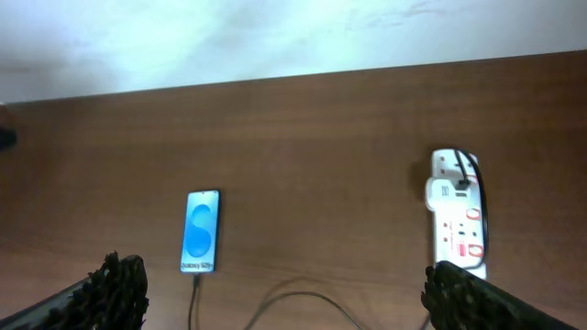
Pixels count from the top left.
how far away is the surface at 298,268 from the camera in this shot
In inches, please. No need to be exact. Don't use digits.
Twenty inches
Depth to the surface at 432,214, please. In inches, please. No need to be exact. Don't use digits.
Nineteen inches
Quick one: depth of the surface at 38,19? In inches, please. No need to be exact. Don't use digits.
Twenty-two inches
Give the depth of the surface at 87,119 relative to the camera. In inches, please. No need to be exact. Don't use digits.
Thirty-one inches
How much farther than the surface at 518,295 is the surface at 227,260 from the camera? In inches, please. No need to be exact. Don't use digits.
Five inches
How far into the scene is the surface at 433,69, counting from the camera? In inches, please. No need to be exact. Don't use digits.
Twenty-three inches
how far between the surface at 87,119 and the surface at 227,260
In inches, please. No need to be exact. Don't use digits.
Twenty-three inches
